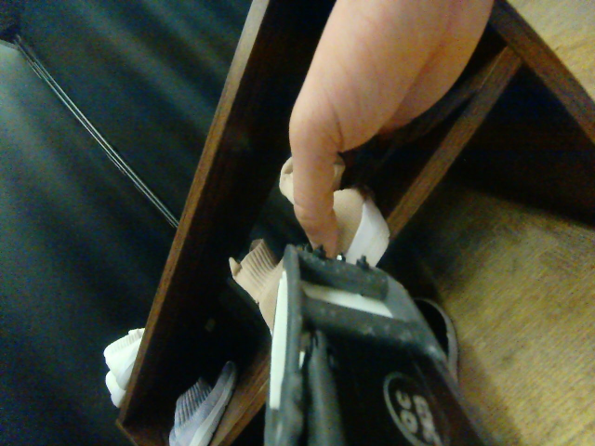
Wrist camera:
Say which is more distant from the camera: the spot at pixel (266, 283) or the spot at pixel (164, 297).
Answer:
spot at pixel (164, 297)
Of the spot at pixel (450, 320) and the spot at pixel (469, 176), which is a longer way from the camera?
Answer:
spot at pixel (469, 176)
Guess how far the spot at pixel (199, 195) is from the lens. I need it in m. Round it. Number only.
Answer:
0.21
Depth of the spot at pixel (247, 269) from the viewer in m? Round it. Number only.
Answer:
0.23
What's the camera depth reading for the spot at pixel (431, 172) in m? Round it. Number only.
Answer:
0.16
need distance the spot at pixel (469, 176) to the spot at pixel (164, 297)
I need it in m. Round it. Number only.
Answer:
0.35
